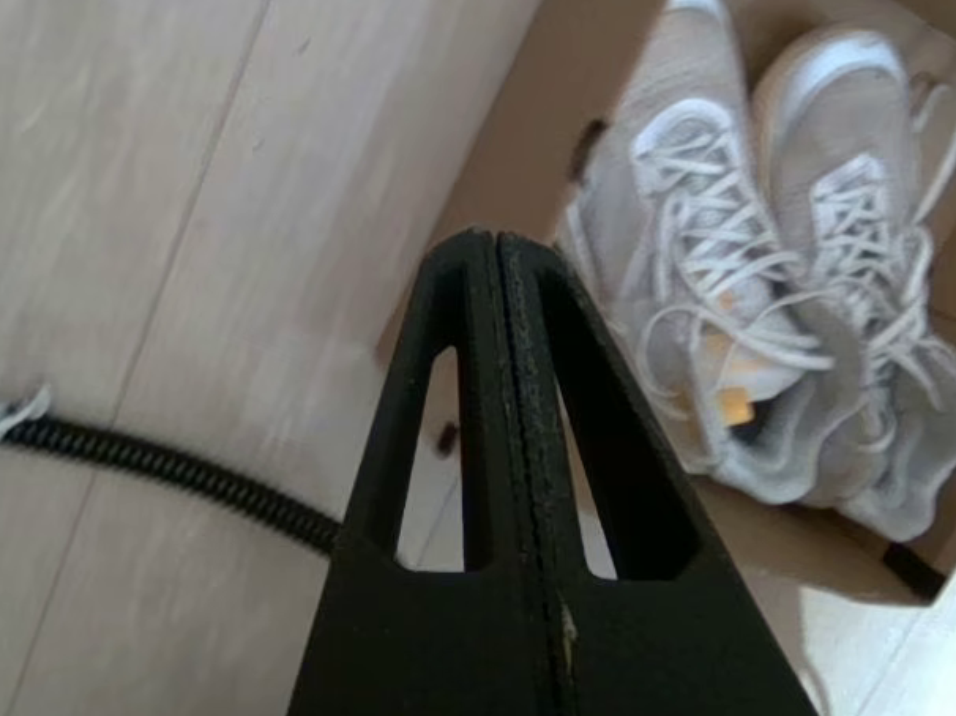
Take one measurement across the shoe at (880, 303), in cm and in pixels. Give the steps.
Physical span ≈ 27.2 cm
Endpoints: (853, 28), (904, 540)
Span in the image = √((904 - 853)² + (540 - 28)²) = 515 px
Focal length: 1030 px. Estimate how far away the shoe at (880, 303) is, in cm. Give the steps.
Depth = focal length · physical span / span in the image = 1030 · 27.2 / 515 = 54.4 cm
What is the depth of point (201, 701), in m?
0.631
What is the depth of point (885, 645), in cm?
75.9
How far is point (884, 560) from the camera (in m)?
0.568
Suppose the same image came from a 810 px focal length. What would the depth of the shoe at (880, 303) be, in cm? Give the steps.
Depth = focal length · physical span / span in the image = 810 · 27.2 / 515 = 42.8 cm
